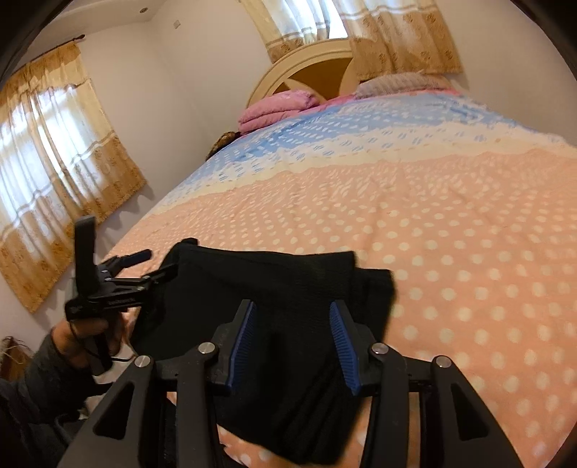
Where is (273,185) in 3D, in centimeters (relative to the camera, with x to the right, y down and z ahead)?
(-3.1, -11.9, 41.4)

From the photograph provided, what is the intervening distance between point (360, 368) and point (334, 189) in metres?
0.27

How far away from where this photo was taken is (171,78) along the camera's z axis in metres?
1.62

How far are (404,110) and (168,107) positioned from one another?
2212 millimetres

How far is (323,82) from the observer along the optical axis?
1.38m

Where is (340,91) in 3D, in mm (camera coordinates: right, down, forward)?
(398, -1233, 1396)

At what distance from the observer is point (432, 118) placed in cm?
43.6

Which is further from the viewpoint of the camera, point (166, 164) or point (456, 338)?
point (166, 164)

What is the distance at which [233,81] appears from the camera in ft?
5.34

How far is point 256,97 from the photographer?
165.2cm

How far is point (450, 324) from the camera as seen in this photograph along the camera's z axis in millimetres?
101

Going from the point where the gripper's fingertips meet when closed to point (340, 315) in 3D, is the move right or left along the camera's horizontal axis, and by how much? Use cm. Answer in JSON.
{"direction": "right", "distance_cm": 2.1}

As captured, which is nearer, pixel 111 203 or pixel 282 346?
pixel 282 346

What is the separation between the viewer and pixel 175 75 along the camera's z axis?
5.441ft

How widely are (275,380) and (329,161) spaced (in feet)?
1.31

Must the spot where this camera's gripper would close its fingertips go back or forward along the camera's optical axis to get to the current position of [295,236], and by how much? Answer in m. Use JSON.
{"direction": "forward", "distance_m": 0.108}

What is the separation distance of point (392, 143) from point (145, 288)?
483 mm

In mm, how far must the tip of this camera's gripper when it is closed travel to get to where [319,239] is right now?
101

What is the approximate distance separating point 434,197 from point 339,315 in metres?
0.18

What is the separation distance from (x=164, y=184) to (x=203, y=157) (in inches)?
23.56

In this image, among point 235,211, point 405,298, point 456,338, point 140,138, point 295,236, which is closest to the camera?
point 456,338

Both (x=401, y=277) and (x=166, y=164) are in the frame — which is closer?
(x=401, y=277)

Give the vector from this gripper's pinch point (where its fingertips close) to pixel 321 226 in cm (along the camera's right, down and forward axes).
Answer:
(3.2, -5.8, 10.3)

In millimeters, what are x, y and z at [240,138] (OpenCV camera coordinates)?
(-357, -785, 1424)

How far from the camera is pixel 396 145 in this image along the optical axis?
1.211ft

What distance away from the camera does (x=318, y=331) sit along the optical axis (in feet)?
0.40

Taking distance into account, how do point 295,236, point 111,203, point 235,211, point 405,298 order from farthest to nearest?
point 111,203 → point 235,211 → point 295,236 → point 405,298
